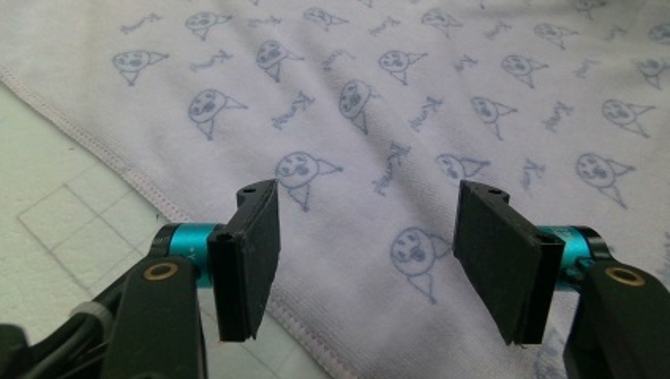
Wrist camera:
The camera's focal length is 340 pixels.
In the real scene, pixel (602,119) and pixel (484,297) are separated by 161 millimeters, point to point.
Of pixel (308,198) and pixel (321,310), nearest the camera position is pixel (321,310).
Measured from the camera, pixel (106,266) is 126 millimeters away.
